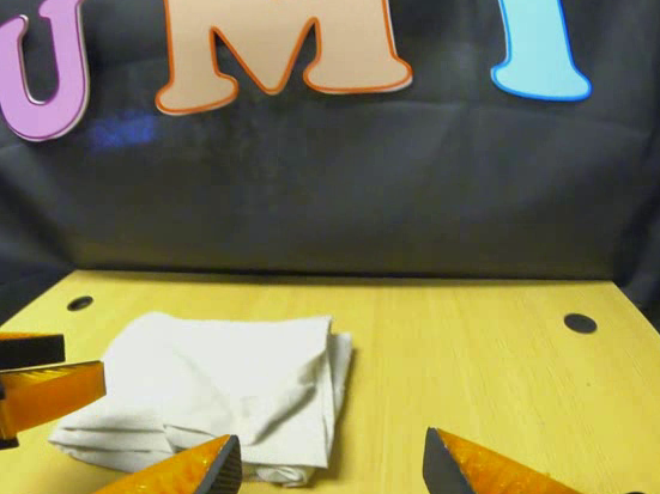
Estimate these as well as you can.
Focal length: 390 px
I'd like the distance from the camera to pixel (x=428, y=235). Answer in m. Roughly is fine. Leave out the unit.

0.60

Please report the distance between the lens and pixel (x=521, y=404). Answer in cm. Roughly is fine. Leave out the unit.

37

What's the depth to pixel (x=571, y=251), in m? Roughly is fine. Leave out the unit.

0.58

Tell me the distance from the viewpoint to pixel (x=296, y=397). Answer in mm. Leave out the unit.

346

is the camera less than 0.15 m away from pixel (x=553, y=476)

no

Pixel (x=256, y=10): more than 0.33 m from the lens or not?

yes

